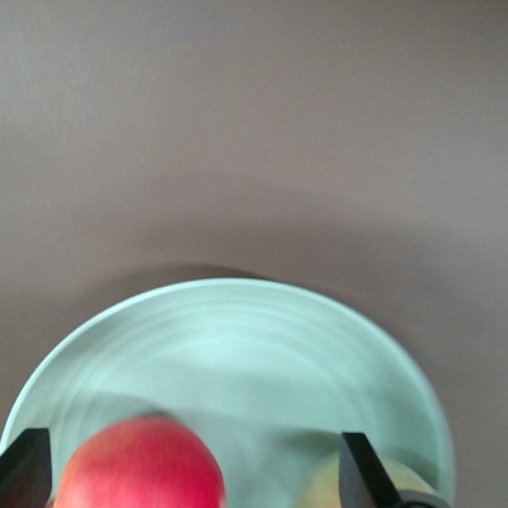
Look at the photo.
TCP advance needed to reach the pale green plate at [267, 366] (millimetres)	94
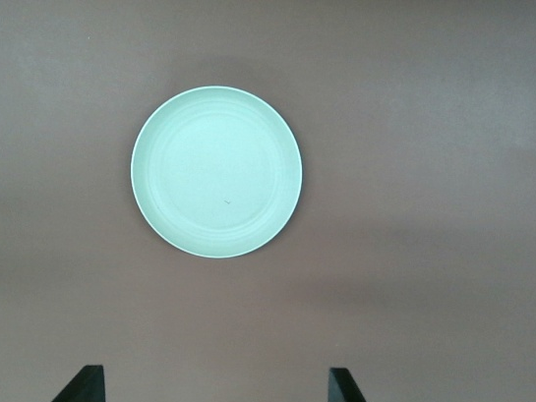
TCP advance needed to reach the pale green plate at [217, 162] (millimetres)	371
